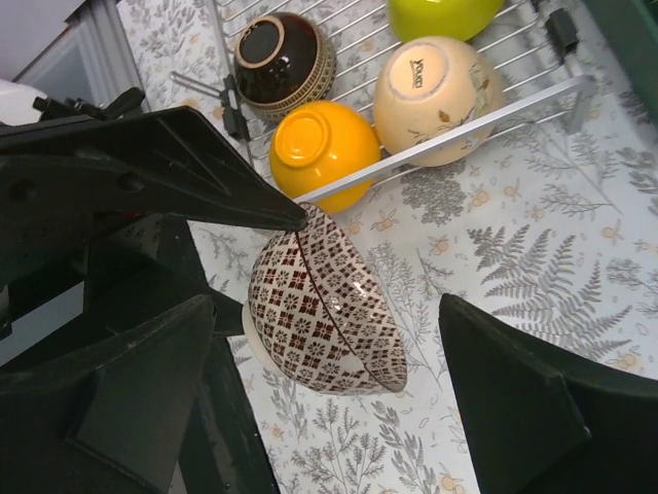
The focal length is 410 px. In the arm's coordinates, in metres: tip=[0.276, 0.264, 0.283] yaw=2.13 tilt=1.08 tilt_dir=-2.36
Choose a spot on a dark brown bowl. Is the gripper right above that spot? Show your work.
Dark brown bowl: pixel (284, 56)
Where the gripper would land: (344, 305)
Offset right in the image ≈ -0.110 m
Offset up in the image ≈ 0.235 m
Image right, in the arm's axes = (cos(yaw), sin(yaw)) = (cos(2.13), sin(2.13)) = (-0.531, 0.848)
Image up, in the arm's axes = (-sin(yaw), cos(yaw)) = (-0.848, -0.531)
Move = offset right * image right + offset up * image up = -0.110 * (-0.531, 0.848) + 0.235 * (-0.848, -0.531) = (-0.141, -0.218) m
Goal = tip + move = (0.276, 0.264) + (-0.141, -0.218) = (0.135, 0.046) m
Distance to move = sqrt((-0.141)^2 + (-0.218)^2) = 0.260 m
Lined up (within 0.02 m)? 0.260 >= 0.02, so no
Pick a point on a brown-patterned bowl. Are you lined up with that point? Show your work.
Brown-patterned bowl: pixel (321, 326)
Where the gripper would land: (344, 305)
Offset right in the image ≈ -0.011 m
Offset up in the image ≈ -0.008 m
Image right, in the arm's axes = (cos(yaw), sin(yaw)) = (cos(2.13), sin(2.13)) = (-0.531, 0.848)
Image up, in the arm's axes = (-sin(yaw), cos(yaw)) = (-0.848, -0.531)
Move = offset right * image right + offset up * image up = -0.011 * (-0.531, 0.848) + (-0.008) * (-0.848, -0.531) = (0.013, -0.005) m
Goal = tip + move = (0.276, 0.264) + (0.013, -0.005) = (0.289, 0.259) m
Distance to move = sqrt(0.013^2 + (-0.005)^2) = 0.014 m
Lined up (within 0.02 m)? 0.014 < 0.02, so yes
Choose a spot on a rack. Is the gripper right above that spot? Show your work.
Rack: pixel (531, 41)
Where the gripper would land: (344, 305)
Offset right in the image ≈ 0.105 m
Offset up in the image ≈ 0.258 m
Image right, in the arm's axes = (cos(yaw), sin(yaw)) = (cos(2.13), sin(2.13)) = (-0.531, 0.848)
Image up, in the arm's axes = (-sin(yaw), cos(yaw)) = (-0.848, -0.531)
Move = offset right * image right + offset up * image up = 0.105 * (-0.531, 0.848) + 0.258 * (-0.848, -0.531) = (-0.275, -0.048) m
Goal = tip + move = (0.276, 0.264) + (-0.275, -0.048) = (0.001, 0.216) m
Distance to move = sqrt((-0.275)^2 + (-0.048)^2) = 0.279 m
Lined up (within 0.02 m)? 0.279 >= 0.02, so no
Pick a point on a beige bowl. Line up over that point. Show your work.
Beige bowl: pixel (437, 84)
Where the gripper would land: (344, 305)
Offset right in the image ≈ 0.027 m
Offset up in the image ≈ 0.169 m
Image right, in the arm's axes = (cos(yaw), sin(yaw)) = (cos(2.13), sin(2.13)) = (-0.531, 0.848)
Image up, in the arm's axes = (-sin(yaw), cos(yaw)) = (-0.848, -0.531)
Move = offset right * image right + offset up * image up = 0.027 * (-0.531, 0.848) + 0.169 * (-0.848, -0.531) = (-0.158, -0.067) m
Goal = tip + move = (0.276, 0.264) + (-0.158, -0.067) = (0.118, 0.197) m
Distance to move = sqrt((-0.158)^2 + (-0.067)^2) = 0.172 m
Lined up before moving (within 0.02 m)? 0.172 >= 0.02, so no
